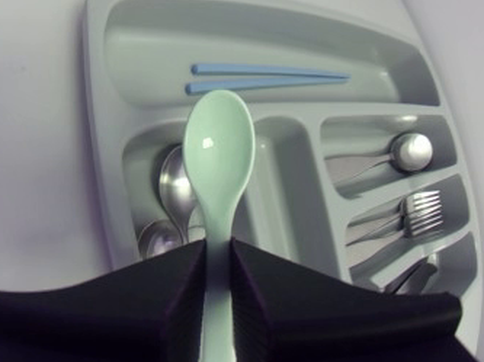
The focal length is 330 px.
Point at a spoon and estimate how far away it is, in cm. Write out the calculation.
Position in the image: (175, 191)
Opposite edges: (165, 157), (187, 228)
Span in the image = sqrt((187 - 165)^2 + (228 - 157)^2) = 74 px
Real span: about 4.0 cm
Distance from the camera = focal length * real span / span in the image = 330 * 4.0 / 74 = 17.8 cm
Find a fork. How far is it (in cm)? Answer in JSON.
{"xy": [420, 204], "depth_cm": 29.6}
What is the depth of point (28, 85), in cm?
15.9
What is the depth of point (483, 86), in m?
0.42
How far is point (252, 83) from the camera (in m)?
0.23
